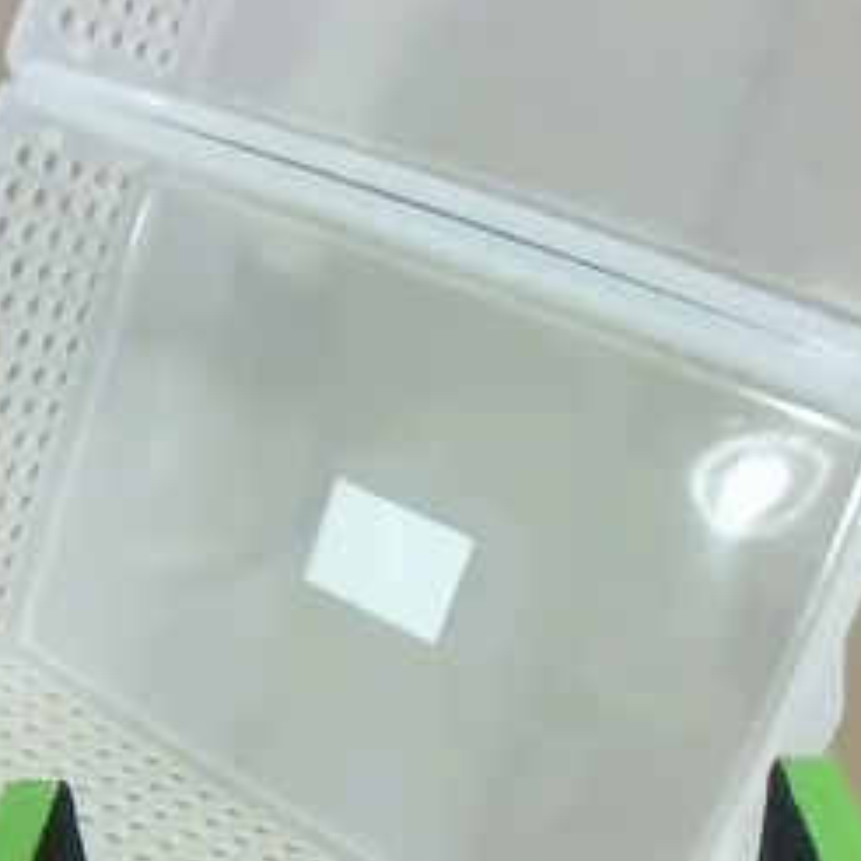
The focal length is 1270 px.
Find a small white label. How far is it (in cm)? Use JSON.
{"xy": [383, 554], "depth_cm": 38.6}
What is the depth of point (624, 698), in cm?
35.2
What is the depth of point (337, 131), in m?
0.396
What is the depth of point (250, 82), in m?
0.409
